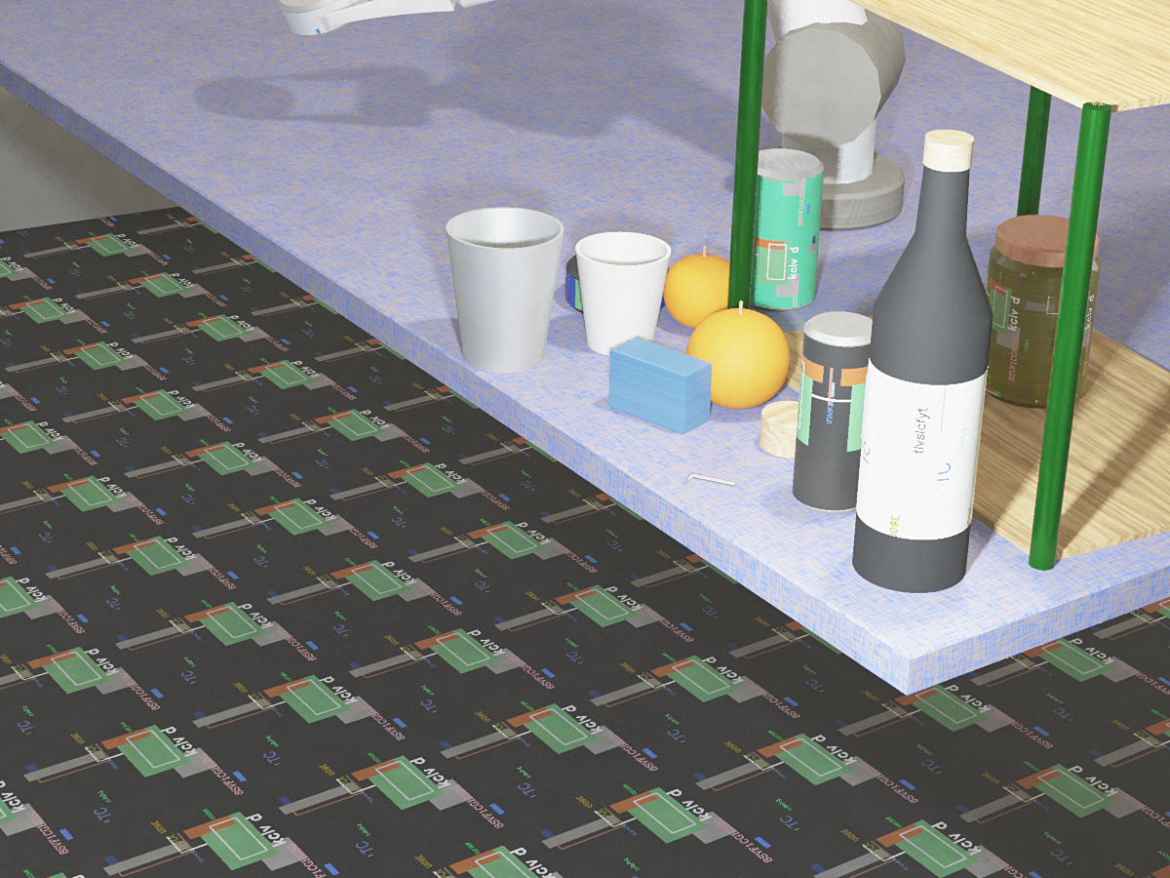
- I'm wondering how far point (692, 288) is from the cup at (621, 287).
- 0.08 m
- Give me the range from the camera to the jar at (1030, 308).
- 1.84 m
- Tell me which of the cup at (621, 287) and point (168, 186) sits nearer to the lens.
- the cup at (621, 287)
- For this photo, is the can at (831, 412) or point (384, 735) closer to the camera?
- the can at (831, 412)
- Work out how far the block at (660, 385) is from the camera's viewpoint.
- 1.83 m
- which of point (692, 288) and point (642, 69) does the camera see from farther away
- point (642, 69)
- Estimate the camera's range to point (781, 297).
- 2.04 m
